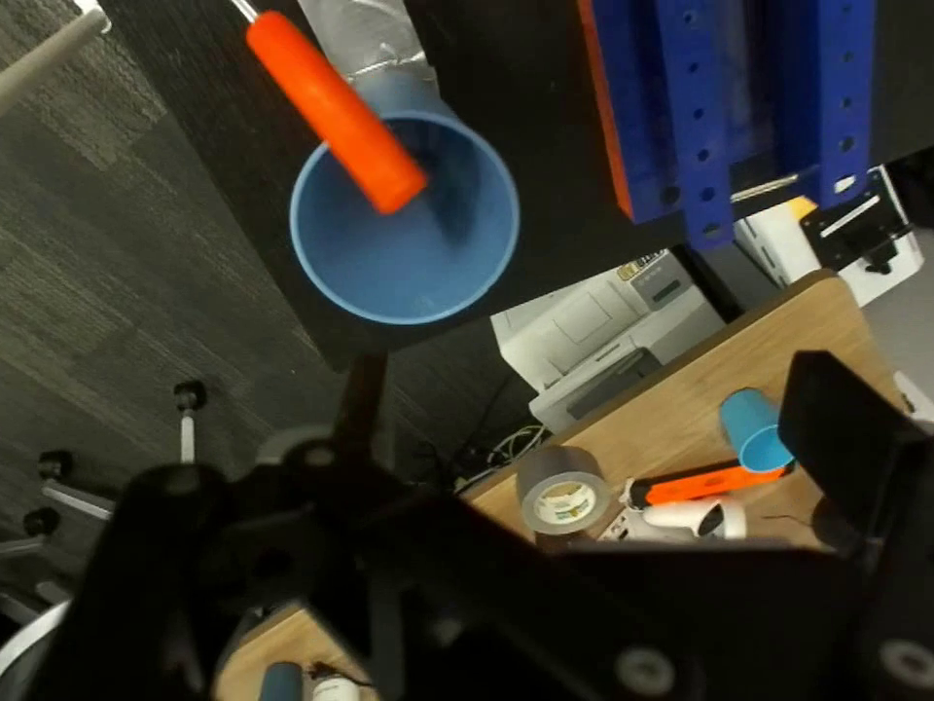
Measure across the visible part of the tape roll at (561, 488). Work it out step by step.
Actual size ≈ 10.7 cm
Edges: (519, 500), (600, 479)
Apparent size = √((600 − 519)² + (500 − 479)²) = 84 px
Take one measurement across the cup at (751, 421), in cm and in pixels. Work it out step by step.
Actual size ≈ 10.5 cm
Edges: (741, 390), (768, 471)
Apparent size = √((768 − 741)² + (471 − 390)²) = 85 px
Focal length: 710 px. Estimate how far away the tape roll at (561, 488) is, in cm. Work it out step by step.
Distance = focal length × actual size ÷ apparent size = 710 × 10.7 ÷ 84 = 90.4 cm
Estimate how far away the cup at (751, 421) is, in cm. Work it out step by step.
Distance = focal length × actual size ÷ apparent size = 710 × 10.5 ÷ 85 = 87.7 cm
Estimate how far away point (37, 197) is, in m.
1.36
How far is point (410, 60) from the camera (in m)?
0.37
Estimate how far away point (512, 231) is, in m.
0.30
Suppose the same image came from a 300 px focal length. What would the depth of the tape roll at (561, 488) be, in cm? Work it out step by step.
Distance = focal length × actual size ÷ apparent size = 300 × 10.7 ÷ 84 = 38.2 cm
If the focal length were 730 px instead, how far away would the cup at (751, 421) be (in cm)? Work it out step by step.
Distance = focal length × actual size ÷ apparent size = 730 × 10.5 ÷ 85 = 90.2 cm
